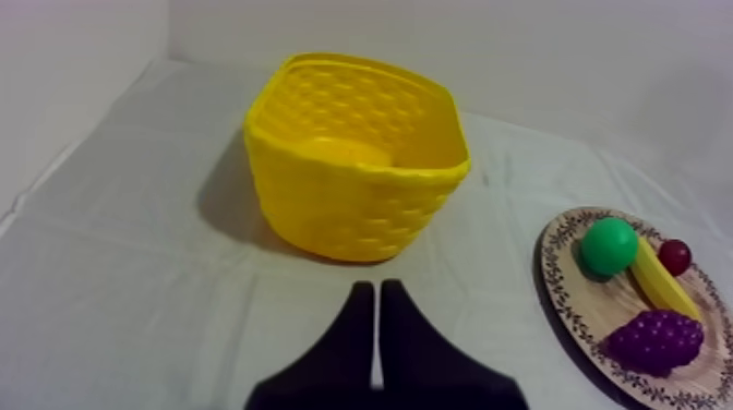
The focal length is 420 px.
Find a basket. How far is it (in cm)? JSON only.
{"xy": [348, 207], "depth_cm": 32.8}
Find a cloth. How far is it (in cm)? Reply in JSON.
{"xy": [131, 273], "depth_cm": 32.1}
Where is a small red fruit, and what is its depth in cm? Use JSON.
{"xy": [675, 256], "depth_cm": 43.6}
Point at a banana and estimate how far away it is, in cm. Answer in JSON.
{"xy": [663, 286], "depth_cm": 39.4}
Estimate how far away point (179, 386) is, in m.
0.26
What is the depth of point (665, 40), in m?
0.59
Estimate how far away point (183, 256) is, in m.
0.35
